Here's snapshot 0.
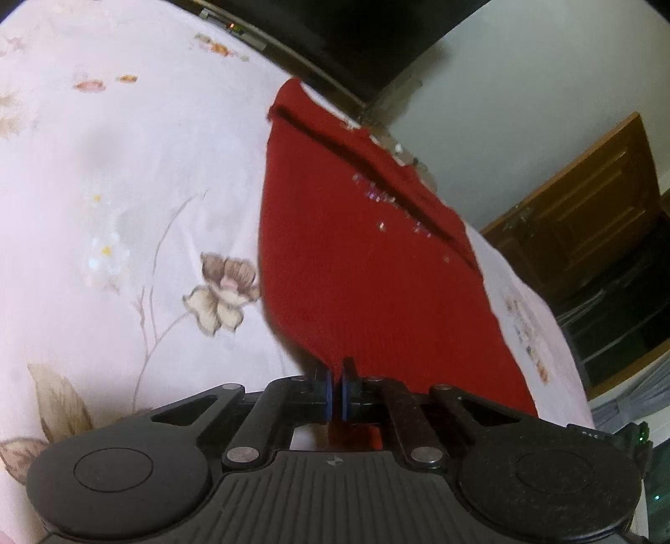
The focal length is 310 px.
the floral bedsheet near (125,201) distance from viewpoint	5.2 inches
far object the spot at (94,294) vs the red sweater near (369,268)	the red sweater near (369,268)
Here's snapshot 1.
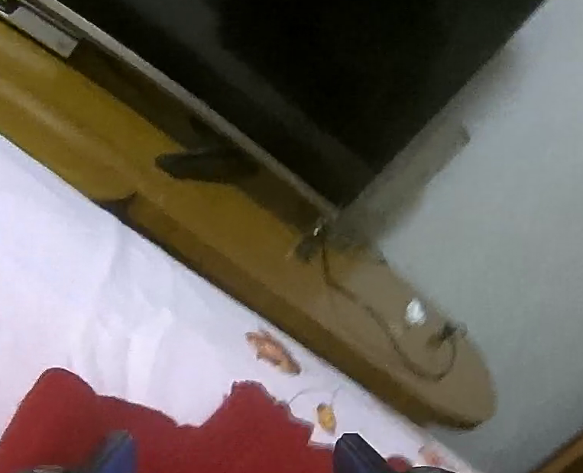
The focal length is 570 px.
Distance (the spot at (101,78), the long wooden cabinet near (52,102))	5.1 inches
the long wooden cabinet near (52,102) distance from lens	22.1 inches
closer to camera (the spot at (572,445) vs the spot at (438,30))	the spot at (438,30)
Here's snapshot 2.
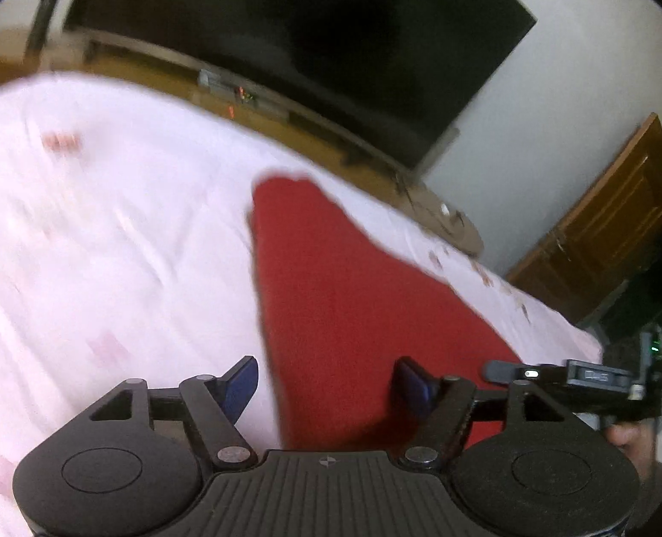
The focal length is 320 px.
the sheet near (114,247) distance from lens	5.9 inches
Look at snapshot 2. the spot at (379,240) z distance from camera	14.8 inches
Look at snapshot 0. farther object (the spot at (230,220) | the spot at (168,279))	the spot at (230,220)
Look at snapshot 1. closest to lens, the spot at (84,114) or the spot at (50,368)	the spot at (50,368)
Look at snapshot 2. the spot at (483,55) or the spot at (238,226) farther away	the spot at (483,55)
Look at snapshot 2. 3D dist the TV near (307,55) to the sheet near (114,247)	28.7 inches
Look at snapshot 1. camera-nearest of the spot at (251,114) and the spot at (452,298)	the spot at (251,114)
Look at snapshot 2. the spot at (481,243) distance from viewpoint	46.6 inches
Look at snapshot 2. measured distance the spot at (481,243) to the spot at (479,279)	29.4 inches
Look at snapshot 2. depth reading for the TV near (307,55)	26.3 inches
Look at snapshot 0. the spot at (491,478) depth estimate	2.0 inches
